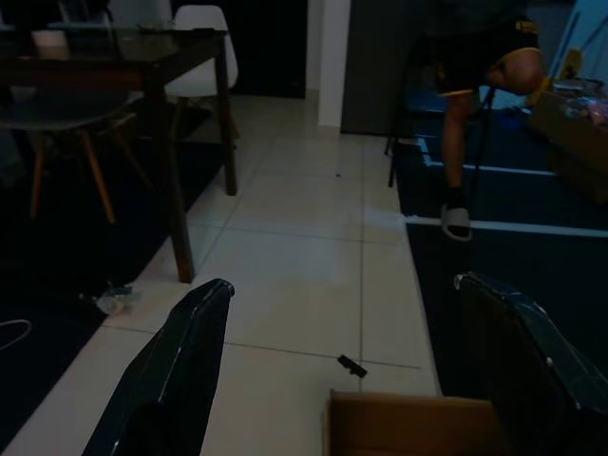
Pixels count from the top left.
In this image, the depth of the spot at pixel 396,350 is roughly 103.3 centimeters.
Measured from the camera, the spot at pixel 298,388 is 92.8 centimeters away.
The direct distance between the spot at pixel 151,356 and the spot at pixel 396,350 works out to 103.8 centimeters.
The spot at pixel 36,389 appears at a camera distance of 89.0 centimeters.
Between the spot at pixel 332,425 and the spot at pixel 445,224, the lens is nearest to the spot at pixel 332,425.
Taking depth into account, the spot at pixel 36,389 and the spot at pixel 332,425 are 68.4 centimeters apart.
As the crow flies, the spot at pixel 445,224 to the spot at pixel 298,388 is 87.7 centimeters.
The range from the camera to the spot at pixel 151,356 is 7.4 centimeters.
